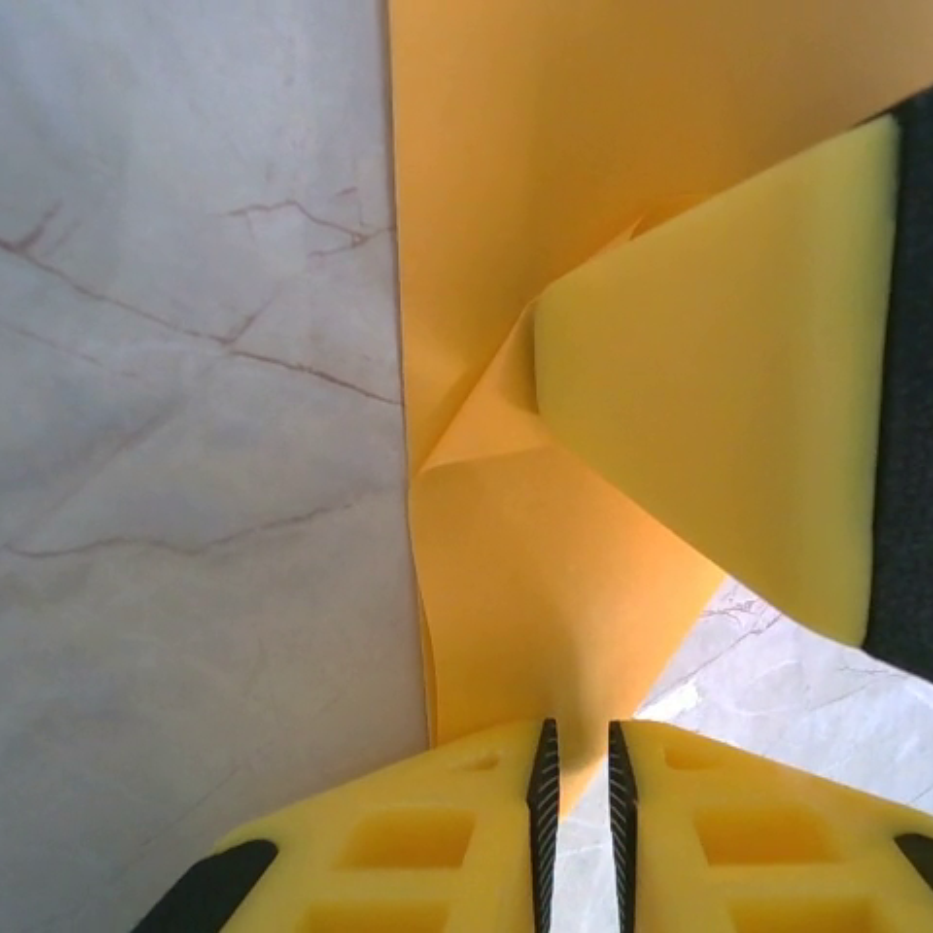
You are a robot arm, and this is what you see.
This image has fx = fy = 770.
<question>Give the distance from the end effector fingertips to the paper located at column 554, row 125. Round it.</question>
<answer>The paper located at column 554, row 125 is 0.07 m away.</answer>
